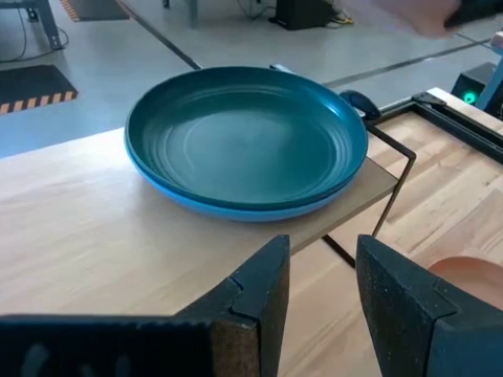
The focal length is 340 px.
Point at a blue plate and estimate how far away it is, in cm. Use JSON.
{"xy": [222, 202], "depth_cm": 22.4}
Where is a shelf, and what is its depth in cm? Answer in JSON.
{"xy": [55, 224], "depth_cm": 22.8}
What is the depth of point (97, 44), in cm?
260.1
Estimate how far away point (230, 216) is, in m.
0.231
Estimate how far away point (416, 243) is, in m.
0.473
